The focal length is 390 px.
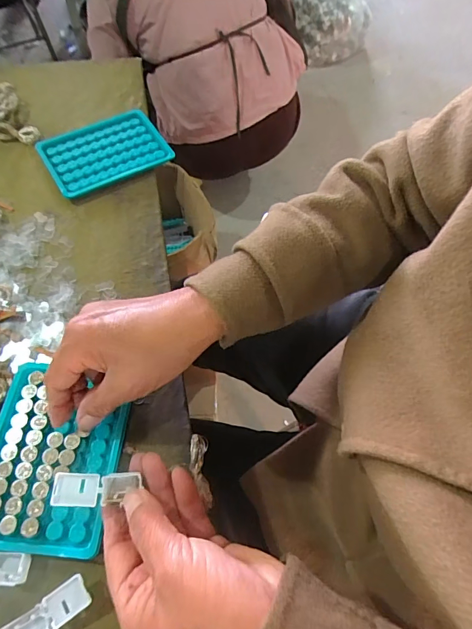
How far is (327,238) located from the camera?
27.5 cm

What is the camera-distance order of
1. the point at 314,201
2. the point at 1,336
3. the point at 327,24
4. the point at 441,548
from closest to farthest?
the point at 441,548 < the point at 314,201 < the point at 1,336 < the point at 327,24

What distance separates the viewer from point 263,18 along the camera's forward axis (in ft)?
3.188

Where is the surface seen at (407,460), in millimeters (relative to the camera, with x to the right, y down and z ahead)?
(88, 75, 202)

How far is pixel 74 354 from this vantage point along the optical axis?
0.245 metres

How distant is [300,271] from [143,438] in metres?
0.178

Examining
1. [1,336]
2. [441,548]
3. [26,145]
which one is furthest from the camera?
[26,145]

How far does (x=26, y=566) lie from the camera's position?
256 millimetres

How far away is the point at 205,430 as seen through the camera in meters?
0.490

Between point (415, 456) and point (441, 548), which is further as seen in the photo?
point (415, 456)

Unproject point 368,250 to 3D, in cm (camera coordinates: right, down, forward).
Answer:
(9.9, -4.8, 29.3)

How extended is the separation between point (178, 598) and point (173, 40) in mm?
1099

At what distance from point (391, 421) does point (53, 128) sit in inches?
19.92

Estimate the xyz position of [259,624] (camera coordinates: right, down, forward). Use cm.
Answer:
(1.1, 14.7, 18.4)

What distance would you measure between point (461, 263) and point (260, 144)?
1065 millimetres

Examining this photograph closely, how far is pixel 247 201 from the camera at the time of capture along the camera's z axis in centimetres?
139.4

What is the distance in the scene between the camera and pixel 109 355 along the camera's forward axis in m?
0.246

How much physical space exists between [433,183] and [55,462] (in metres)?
0.323

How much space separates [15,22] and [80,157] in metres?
1.707

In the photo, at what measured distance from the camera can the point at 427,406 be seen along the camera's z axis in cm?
22.4

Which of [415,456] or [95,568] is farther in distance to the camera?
[95,568]

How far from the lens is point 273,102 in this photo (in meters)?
1.060

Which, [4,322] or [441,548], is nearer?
[441,548]
